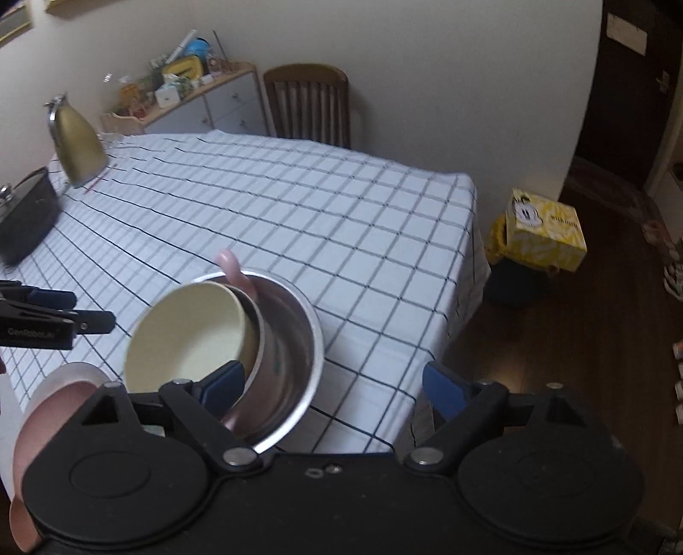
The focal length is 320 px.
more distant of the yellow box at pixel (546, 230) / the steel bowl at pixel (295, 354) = the yellow box
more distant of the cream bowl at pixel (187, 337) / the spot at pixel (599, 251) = the spot at pixel (599, 251)
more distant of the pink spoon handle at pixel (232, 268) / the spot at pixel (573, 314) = the spot at pixel (573, 314)
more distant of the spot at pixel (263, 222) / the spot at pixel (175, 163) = the spot at pixel (175, 163)
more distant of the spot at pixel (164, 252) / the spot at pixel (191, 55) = the spot at pixel (191, 55)
